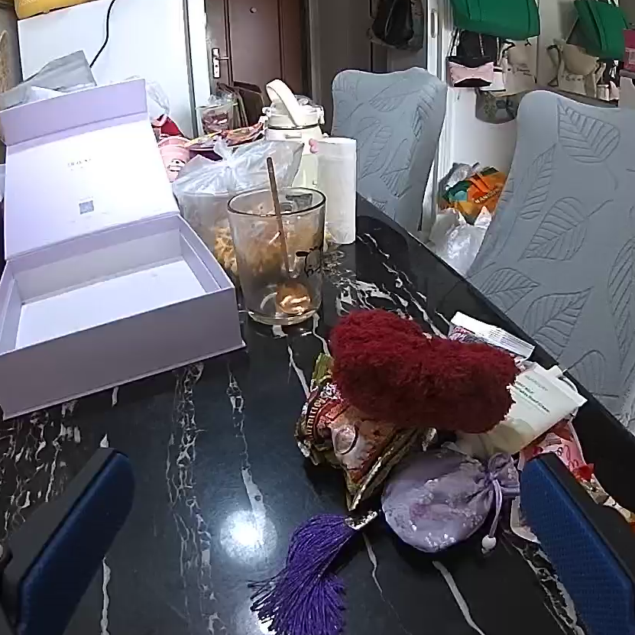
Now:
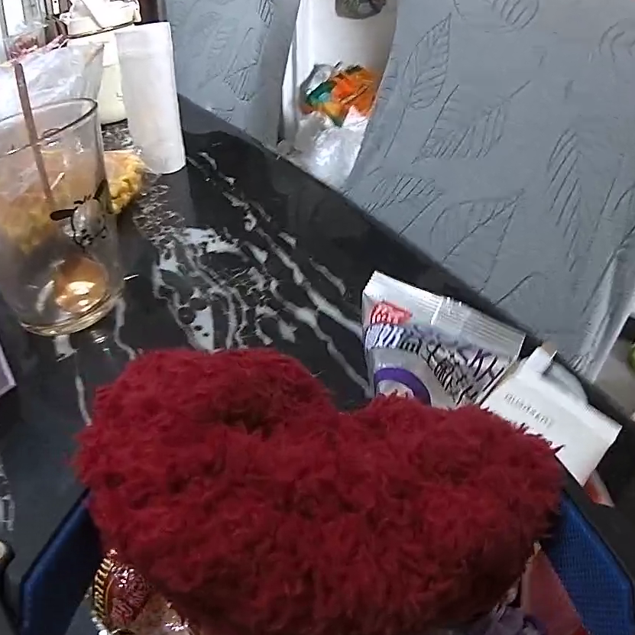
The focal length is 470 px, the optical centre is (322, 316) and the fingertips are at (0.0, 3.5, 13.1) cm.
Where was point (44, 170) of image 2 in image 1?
[282, 228]
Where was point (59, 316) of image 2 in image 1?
[276, 314]
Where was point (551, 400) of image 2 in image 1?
[550, 382]
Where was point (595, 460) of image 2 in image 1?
[572, 414]
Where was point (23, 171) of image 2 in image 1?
[257, 223]
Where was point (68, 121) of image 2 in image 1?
[309, 205]
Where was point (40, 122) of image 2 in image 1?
[279, 197]
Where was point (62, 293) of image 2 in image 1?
[282, 300]
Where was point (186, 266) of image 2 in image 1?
[357, 301]
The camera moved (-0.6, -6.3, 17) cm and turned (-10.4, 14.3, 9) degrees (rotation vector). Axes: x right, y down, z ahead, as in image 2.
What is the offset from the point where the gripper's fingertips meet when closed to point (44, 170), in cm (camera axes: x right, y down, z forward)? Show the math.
Match in image 1: (282, 228)
Lens distortion: too large to triangulate
Depth ≈ 16.9 cm
Right of the camera ≈ -11.9 cm
Down from the camera ≈ -6.2 cm
From the fingertips = (right, down, depth) - fingertips = (-11.9, -6.2, 16.9) - (0.0, 3.5, 13.1) = (-11.9, -9.7, 3.8) cm
Would the fingertips close on that exact spot? no
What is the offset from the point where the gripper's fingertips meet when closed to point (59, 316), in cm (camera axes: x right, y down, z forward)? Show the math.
Match in image 1: (276, 314)
Lens distortion: too large to triangulate
Depth ≈ 22.2 cm
Right of the camera ≈ -14.0 cm
Down from the camera ≈ 0.0 cm
From the fingertips = (right, down, depth) - fingertips = (-14.0, 0.0, 22.2) - (0.0, 3.5, 13.1) = (-14.0, -3.5, 9.1) cm
Would the fingertips close on that exact spot? no
